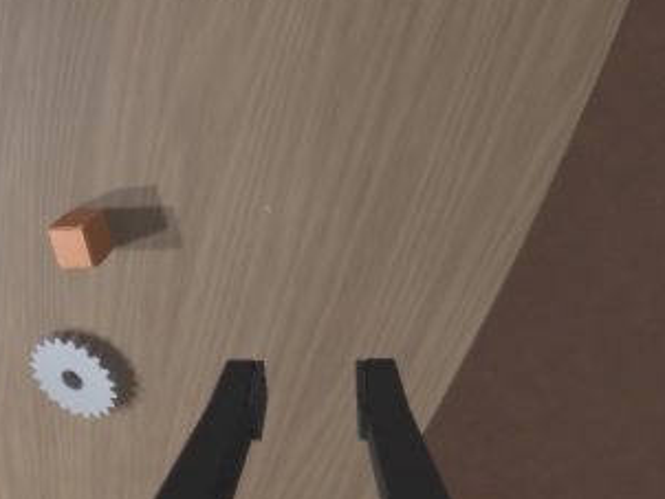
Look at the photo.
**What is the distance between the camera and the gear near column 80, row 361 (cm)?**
About 31.0 cm.

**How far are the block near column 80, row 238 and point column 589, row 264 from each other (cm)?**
About 105.9 cm.

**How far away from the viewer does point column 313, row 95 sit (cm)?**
About 23.6 cm.

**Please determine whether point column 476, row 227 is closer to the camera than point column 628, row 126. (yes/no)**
Yes.

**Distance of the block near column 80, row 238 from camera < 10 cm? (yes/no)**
No.

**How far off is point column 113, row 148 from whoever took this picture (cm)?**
About 25.9 cm.

